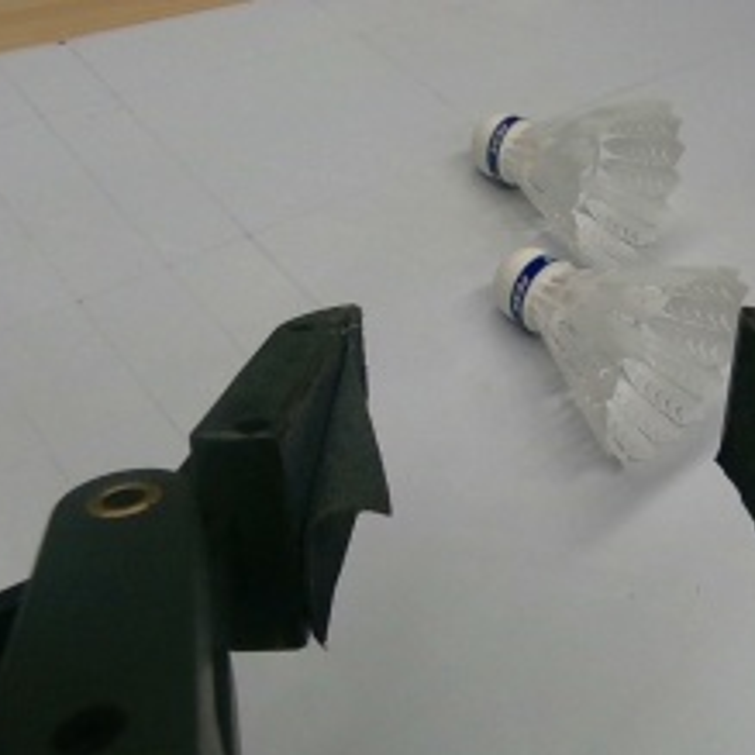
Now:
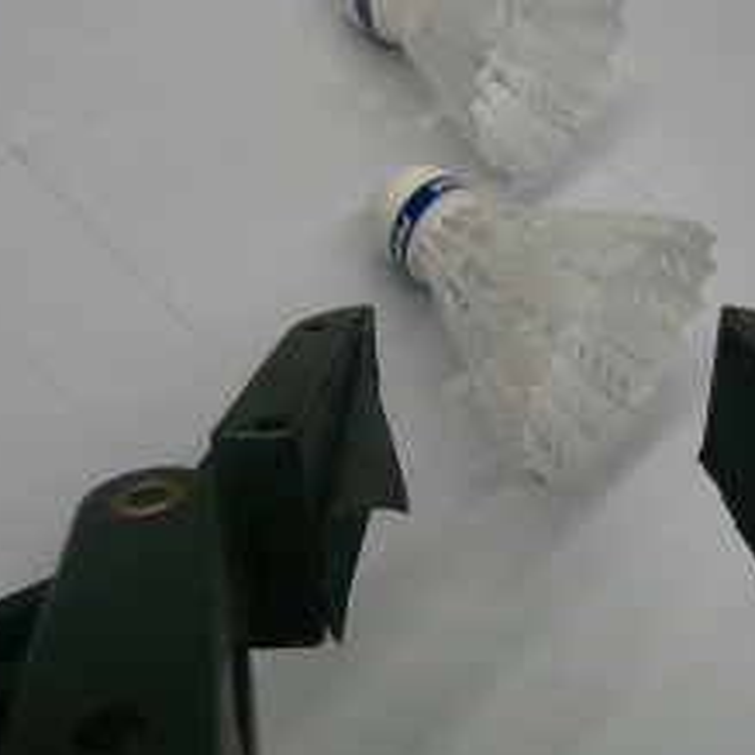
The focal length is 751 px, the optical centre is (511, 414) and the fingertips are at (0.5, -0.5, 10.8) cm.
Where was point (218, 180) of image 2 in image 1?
[381, 261]
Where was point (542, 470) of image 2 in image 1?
[622, 461]
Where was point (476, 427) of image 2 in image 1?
[568, 430]
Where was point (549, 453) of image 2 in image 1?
[623, 451]
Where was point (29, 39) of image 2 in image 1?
[260, 169]
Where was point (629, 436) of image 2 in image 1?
[683, 445]
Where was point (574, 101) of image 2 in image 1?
[640, 227]
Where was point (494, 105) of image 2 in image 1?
[581, 227]
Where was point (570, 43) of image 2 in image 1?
[637, 187]
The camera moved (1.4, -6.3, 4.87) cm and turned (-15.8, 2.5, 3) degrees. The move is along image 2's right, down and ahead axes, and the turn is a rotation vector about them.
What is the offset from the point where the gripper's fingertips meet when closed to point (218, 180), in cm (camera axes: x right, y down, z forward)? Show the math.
Match in image 1: (381, 261)
Lens distortion: small
With the camera's turn undone = (381, 261) rotated by (15.8, -2.5, -3) degrees = (317, 33)
Shift in y = 33 - 180 = -147 px
Pixels from centre = 33 - 414 = -381 px
Depth = (focal length * move down - pixels from centre * move ahead) / shift = (751 * (-6.3) - (-381) * 4.87) / (-147) = (-4731.3 - (-1855.47)) / (-147) = -2875.83 / (-147) = 19.6 cm
Right of the camera = (x - centre x) * depth / focal length = (218 - 511) * 19.6 / 751 = -7.6 cm
Down from the camera = (y - centre y) * depth / focal length = (180 - 414) * 19.6 / 751 = -6.1 cm
From the fingertips = (right, down, depth) - fingertips = (-7.6, -6.1, 19.6) - (0.5, -0.5, 10.8) = (-8.1, -5.6, 8.8) cm
Between the fingers? no
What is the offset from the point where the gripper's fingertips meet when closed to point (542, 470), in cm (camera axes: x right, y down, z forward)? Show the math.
Match in image 1: (622, 461)
Lens distortion: small
With the camera's turn undone = (622, 461) rotated by (15.8, -2.5, -3) degrees = (587, 247)
Shift in y = 247 - 470 = -223 px
Pixels from centre = 247 - 414 = -167 px
Depth = (focal length * move down - pixels from centre * move ahead) / shift = (751 * (-6.3) - (-167) * 4.87) / (-223) = (-4731.3 - (-813.29)) / (-223) = -3918.01 / (-223) = 17.6 cm
Right of the camera = (x - centre x) * depth / focal length = (542 - 511) * 17.6 / 751 = 0.7 cm
Down from the camera = (y - centre y) * depth / focal length = (470 - 414) * 17.6 / 751 = 1.3 cm
From the fingertips = (right, down, depth) - fingertips = (0.7, 1.3, 17.6) - (0.5, -0.5, 10.8) = (0.2, 1.8, 6.8) cm
Between the fingers? no
